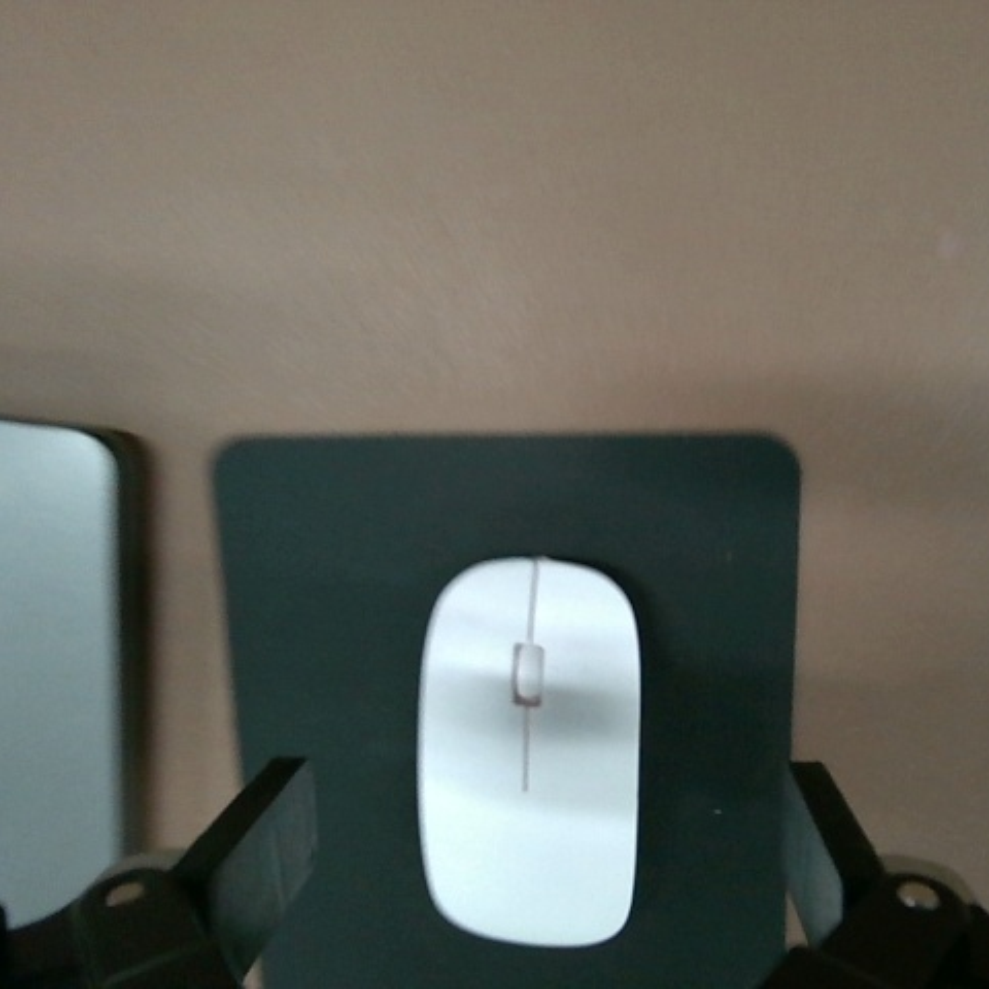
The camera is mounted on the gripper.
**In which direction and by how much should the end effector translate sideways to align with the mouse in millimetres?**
left by 7 mm

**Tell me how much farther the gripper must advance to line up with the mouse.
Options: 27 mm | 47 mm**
47 mm

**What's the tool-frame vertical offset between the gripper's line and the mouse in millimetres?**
up by 7 mm

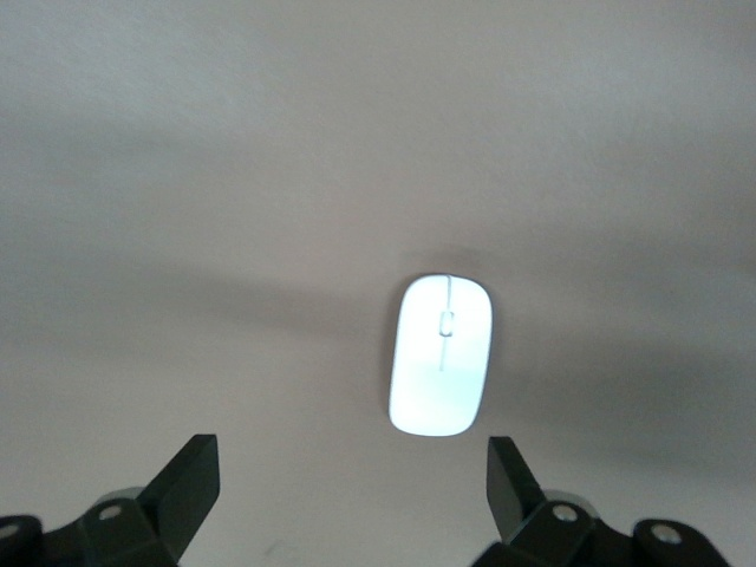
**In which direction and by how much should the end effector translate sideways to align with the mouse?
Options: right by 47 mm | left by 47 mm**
right by 47 mm

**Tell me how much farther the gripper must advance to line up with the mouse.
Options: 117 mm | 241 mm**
117 mm

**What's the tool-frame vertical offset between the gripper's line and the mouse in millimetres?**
up by 14 mm

